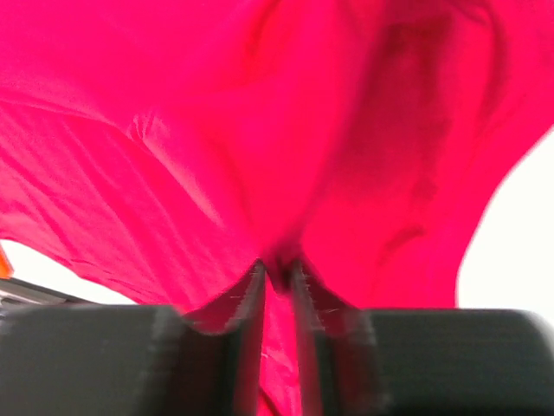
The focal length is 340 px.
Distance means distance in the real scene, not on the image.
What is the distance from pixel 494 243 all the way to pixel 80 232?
1.375 ft

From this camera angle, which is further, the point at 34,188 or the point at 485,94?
the point at 34,188

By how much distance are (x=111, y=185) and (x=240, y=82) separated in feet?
0.673

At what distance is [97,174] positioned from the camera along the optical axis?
333 millimetres

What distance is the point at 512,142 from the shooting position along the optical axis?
194 millimetres

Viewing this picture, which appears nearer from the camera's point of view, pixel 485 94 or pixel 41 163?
pixel 485 94

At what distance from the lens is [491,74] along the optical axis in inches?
7.16

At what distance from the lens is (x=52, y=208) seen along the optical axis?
14.95 inches

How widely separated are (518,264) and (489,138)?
91 mm

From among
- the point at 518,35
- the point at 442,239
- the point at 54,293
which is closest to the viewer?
the point at 518,35

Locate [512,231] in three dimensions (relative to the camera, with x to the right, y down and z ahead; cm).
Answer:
(14.8, 1.4, 21.2)

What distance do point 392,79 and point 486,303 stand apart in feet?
0.581

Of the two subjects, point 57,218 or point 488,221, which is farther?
point 57,218

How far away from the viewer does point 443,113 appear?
0.639ft

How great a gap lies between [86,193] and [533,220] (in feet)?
1.310

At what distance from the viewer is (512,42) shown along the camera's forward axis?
0.172 meters

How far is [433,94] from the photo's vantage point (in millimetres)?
196

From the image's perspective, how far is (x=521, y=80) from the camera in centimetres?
17.8

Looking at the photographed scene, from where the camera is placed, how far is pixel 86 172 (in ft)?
1.100

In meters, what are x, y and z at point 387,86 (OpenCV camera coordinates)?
(0.062, -0.075, 0.200)

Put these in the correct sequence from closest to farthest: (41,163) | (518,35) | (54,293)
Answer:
(518,35), (41,163), (54,293)

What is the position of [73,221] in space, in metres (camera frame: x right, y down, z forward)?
(-0.248, 0.013, 0.379)
